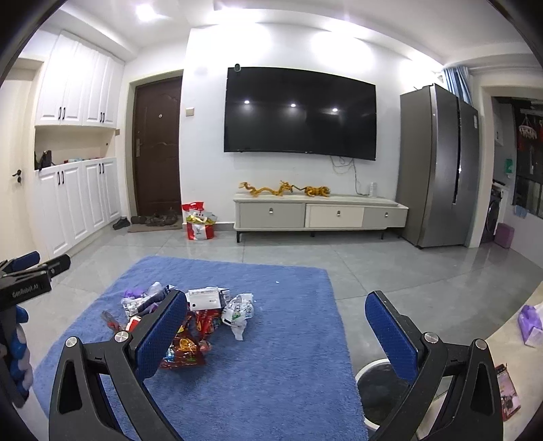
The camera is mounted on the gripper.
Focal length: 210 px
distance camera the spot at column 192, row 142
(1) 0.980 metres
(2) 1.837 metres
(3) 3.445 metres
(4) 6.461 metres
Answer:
(2) 1.837 metres
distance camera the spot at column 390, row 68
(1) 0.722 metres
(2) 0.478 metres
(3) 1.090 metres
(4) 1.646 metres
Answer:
(4) 1.646 metres
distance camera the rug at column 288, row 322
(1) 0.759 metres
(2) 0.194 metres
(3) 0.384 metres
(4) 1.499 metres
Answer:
(3) 0.384 metres
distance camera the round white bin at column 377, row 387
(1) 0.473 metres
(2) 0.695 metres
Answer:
(1) 0.473 metres
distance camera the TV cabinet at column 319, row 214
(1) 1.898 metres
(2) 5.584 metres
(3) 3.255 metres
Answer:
(1) 1.898 metres
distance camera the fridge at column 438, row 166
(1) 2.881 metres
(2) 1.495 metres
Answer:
(2) 1.495 metres
